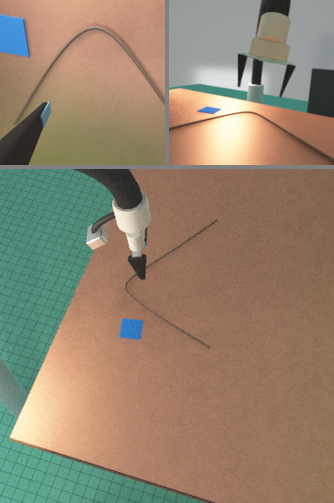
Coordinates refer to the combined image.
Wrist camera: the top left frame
For the jaws to point directly at the tile, the camera frame direction is up.
To center on the tile, the arm must translate left.
The camera's distance to the tile comes out to 180 millimetres.
